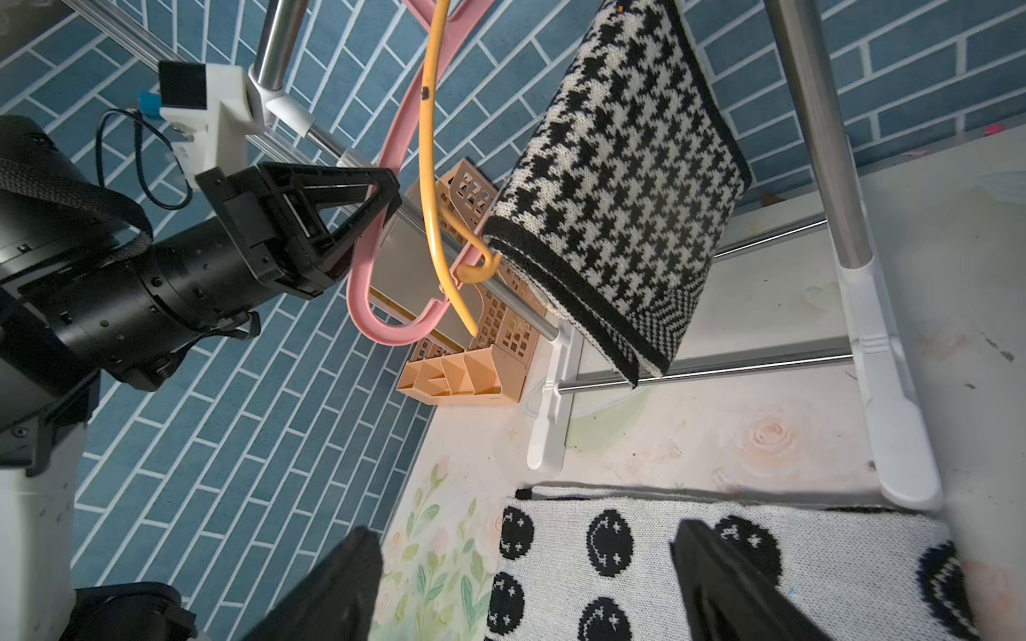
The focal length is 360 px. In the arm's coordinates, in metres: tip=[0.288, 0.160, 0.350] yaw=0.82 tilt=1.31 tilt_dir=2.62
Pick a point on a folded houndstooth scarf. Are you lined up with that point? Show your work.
Folded houndstooth scarf: pixel (621, 166)
Going straight down, the gripper lands: below the image
Error right in the image ≈ 0.047 m
Error up in the image ≈ 0.274 m
Image right, in the arm's axes = (cos(yaw), sin(yaw)) = (cos(0.82), sin(0.82)) = (0.682, 0.731)
Image up, in the arm's axes = (-sin(yaw), cos(yaw)) = (-0.731, 0.682)
Move = error right × image right + error up × image up = 0.047 × (0.682, 0.731) + 0.274 × (-0.731, 0.682) = (-0.168, 0.221) m
Goal = tip + move = (0.288, 0.160) + (-0.168, 0.221) = (0.120, 0.381) m
Length of the move = √((-0.168)² + 0.221²) = 0.278 m
Lined up (within 0.02 m)? 0.278 ≥ 0.02, so no
